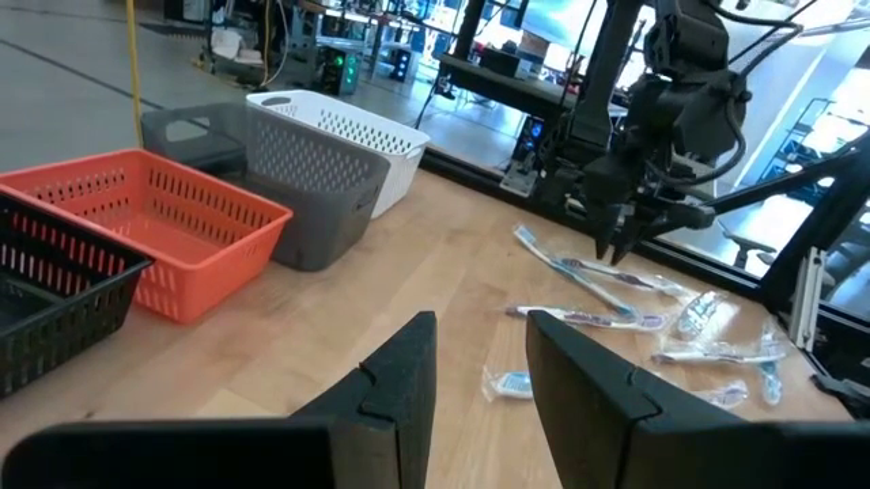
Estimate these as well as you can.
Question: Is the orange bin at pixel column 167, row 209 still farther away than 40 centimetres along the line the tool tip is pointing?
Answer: No.

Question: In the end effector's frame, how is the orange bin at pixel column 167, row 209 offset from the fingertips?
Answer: Left by 240 millimetres, then down by 40 millimetres, then forward by 261 millimetres.

